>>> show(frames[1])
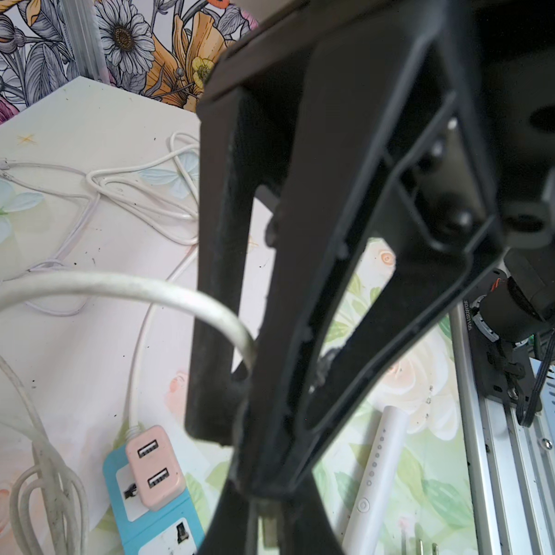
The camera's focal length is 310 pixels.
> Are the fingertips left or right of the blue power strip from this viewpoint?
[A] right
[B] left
[A]
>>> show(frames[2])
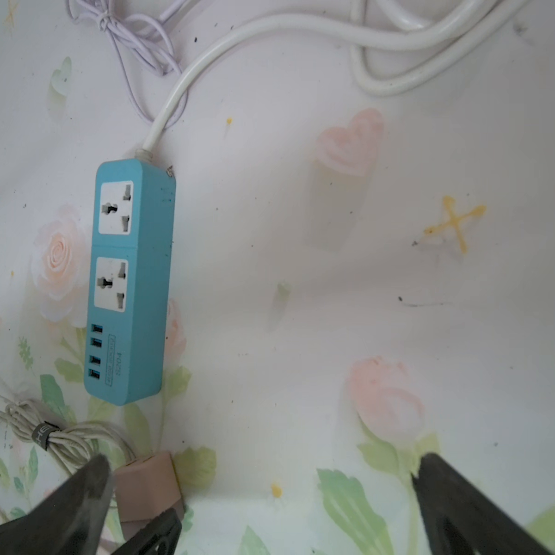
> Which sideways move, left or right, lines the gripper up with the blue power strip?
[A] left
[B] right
[A]
